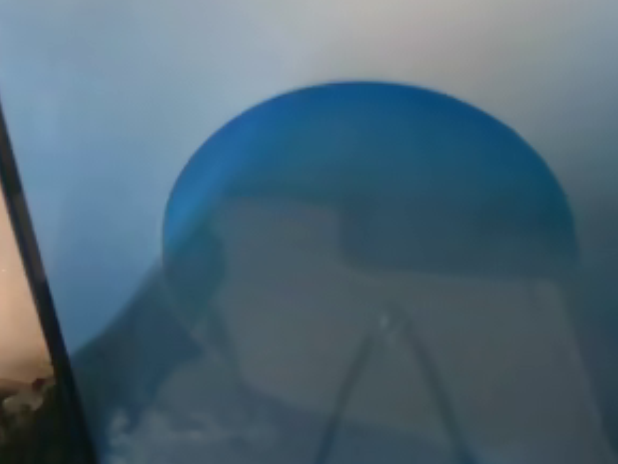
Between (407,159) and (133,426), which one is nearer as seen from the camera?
(407,159)

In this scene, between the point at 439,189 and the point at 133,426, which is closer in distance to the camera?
the point at 439,189

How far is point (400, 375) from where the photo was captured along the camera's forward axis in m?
0.081

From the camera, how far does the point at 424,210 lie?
6.8 cm

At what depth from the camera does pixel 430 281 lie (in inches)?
2.86

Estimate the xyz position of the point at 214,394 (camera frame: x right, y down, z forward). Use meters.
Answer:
(-0.011, 0.019, 0.086)

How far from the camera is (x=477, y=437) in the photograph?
8.5 centimetres

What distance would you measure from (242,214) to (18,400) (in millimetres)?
37

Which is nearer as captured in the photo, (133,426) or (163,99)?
(163,99)

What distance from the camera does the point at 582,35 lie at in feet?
0.186

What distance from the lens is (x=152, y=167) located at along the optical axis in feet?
0.228

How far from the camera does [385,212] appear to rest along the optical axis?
0.069m

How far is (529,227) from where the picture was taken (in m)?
0.068

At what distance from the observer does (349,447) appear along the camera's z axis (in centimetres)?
8.9

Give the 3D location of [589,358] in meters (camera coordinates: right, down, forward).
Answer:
(0.031, 0.014, 0.076)

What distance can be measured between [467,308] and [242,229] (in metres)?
0.025

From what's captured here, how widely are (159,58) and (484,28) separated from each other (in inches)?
1.15

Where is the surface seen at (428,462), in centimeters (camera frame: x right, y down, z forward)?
(1.5, 2.9, 8.9)

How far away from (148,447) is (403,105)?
0.187 ft

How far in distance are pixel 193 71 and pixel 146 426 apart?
0.048 meters

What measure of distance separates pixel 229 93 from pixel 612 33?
0.034 meters
